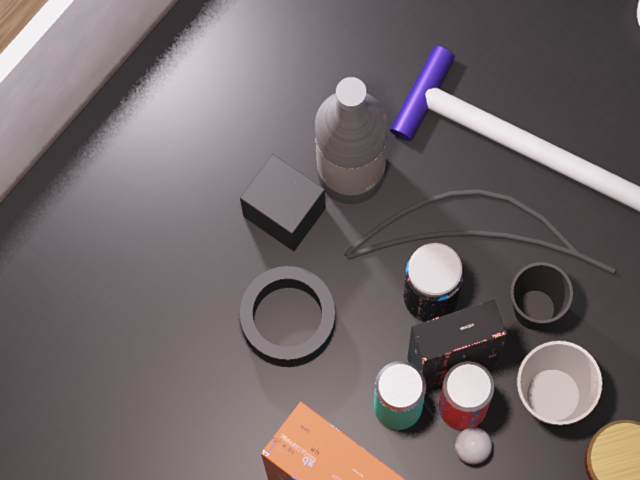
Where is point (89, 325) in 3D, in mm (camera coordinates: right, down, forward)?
(-256, 95, 2488)

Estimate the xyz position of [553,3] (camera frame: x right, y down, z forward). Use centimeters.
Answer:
(26.8, -27.1, 257.0)

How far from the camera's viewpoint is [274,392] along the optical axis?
2.468m

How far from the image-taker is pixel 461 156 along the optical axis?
252.8 cm

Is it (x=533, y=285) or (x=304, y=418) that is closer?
(x=304, y=418)

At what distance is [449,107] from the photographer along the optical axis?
99.07 inches

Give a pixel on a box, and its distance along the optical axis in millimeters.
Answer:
(283,202), 2430 millimeters

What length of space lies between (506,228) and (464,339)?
0.818 ft

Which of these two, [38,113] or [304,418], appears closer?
[304,418]

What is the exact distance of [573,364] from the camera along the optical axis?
243.1cm

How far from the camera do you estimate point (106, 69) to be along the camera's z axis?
2628 mm

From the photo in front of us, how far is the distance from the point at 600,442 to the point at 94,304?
57.7 centimetres

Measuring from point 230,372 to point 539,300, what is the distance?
1.152ft

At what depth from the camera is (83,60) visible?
253.4 cm

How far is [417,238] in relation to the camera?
2.501m

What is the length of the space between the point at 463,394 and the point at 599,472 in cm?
19.2

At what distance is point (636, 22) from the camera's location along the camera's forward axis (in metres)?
2.563
